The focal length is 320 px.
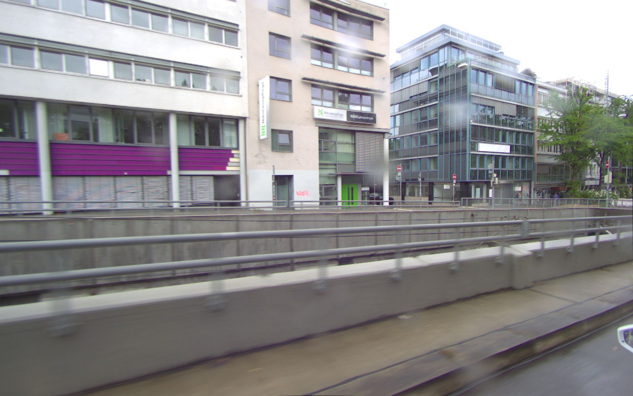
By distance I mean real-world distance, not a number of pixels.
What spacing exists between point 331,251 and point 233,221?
4.14m

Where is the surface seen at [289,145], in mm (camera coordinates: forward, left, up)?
(24794, 2269, 4053)

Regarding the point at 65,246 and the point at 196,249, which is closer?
the point at 65,246

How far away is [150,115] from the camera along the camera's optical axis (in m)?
20.4

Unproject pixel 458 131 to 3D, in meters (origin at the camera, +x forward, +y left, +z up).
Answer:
(36.79, -15.76, 7.51)

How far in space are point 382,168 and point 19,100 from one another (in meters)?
25.4

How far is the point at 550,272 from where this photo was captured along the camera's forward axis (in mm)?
5509

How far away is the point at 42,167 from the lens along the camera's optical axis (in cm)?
1721

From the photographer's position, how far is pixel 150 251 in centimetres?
952

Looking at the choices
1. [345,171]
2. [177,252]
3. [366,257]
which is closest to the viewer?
[177,252]

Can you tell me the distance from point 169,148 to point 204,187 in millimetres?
3305

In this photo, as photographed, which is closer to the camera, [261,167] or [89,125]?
[89,125]

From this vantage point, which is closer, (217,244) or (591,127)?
(217,244)

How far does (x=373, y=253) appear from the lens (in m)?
14.0

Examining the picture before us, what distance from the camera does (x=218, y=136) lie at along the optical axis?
27505mm

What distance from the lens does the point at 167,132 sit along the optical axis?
21.2 m

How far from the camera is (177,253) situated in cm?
987

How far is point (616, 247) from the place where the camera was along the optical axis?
22.8 ft

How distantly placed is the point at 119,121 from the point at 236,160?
8967mm

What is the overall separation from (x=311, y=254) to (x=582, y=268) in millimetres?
8257

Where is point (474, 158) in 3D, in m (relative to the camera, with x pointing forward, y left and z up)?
(37.23, -17.81, 4.56)

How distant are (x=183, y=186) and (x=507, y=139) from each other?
129 ft

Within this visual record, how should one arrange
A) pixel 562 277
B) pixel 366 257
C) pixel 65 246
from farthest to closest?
pixel 366 257
pixel 65 246
pixel 562 277
